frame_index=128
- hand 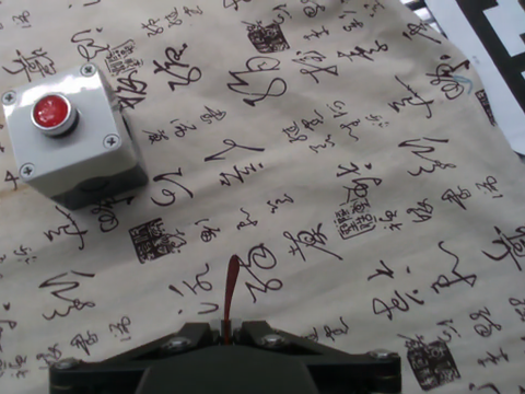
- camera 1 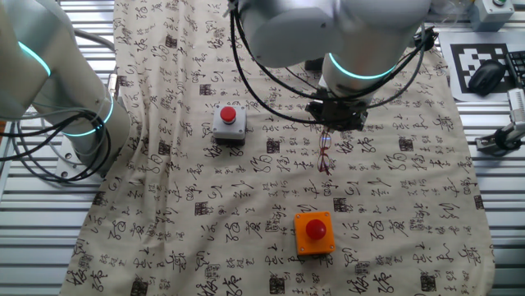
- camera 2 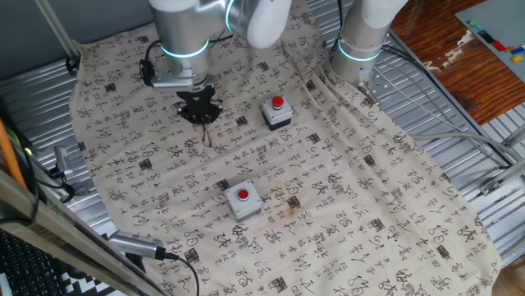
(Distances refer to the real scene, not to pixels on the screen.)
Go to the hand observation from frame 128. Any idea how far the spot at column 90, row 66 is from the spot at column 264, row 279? Approx. 20.5 cm.
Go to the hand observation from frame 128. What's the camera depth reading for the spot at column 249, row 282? Approx. 38.6 cm.
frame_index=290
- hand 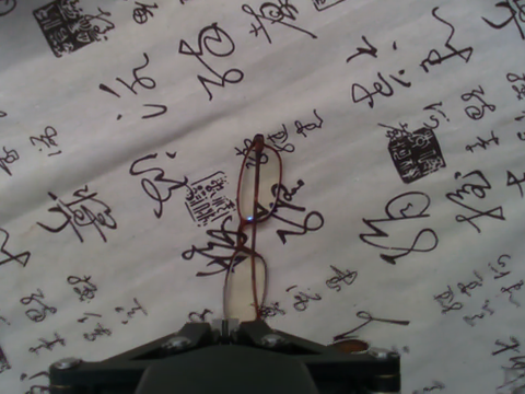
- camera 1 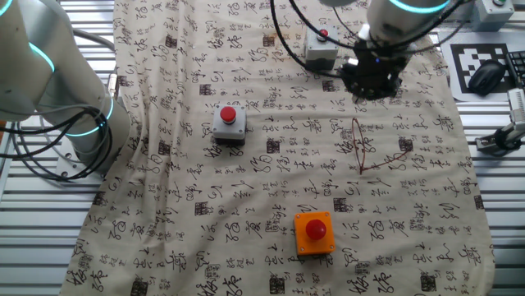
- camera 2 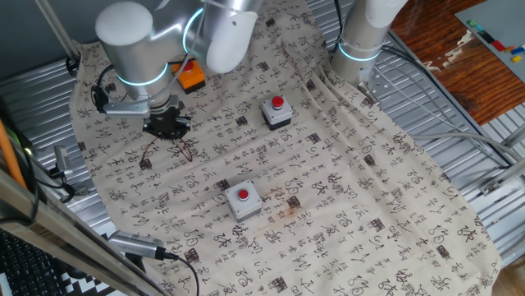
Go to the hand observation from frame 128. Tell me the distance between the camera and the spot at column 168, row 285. Approx. 38.6 cm.
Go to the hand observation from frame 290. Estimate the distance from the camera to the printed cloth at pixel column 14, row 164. Approx. 30.2 cm.
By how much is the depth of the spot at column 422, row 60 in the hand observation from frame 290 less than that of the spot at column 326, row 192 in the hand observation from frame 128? 8.3 cm.
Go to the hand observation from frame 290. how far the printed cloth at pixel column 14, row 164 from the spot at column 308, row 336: Approx. 22.1 cm.
